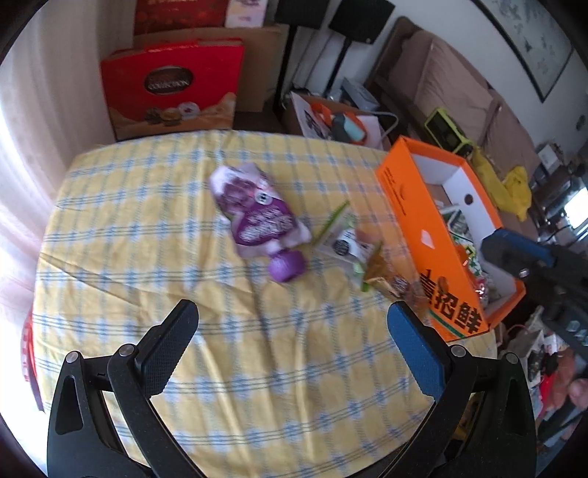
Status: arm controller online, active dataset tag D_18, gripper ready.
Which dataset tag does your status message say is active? The active tag is D_18.
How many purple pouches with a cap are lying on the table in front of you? There is one purple pouch with a cap.
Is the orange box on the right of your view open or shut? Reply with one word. Open
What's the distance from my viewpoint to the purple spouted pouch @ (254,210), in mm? 200 mm
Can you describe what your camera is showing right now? I see a table with a checked cloth holding a purple pouch, a few small packets and an orange box, with more boxes and a sofa in the background.
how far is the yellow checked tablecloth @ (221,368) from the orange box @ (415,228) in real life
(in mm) 242 mm
